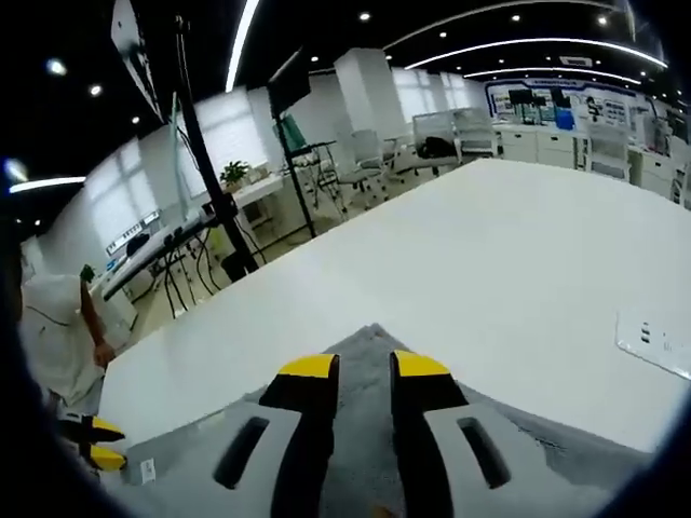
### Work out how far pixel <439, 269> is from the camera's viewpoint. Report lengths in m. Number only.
0.245

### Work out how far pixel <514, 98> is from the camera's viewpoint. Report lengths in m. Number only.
3.294

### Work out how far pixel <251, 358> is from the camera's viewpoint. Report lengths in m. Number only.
0.195

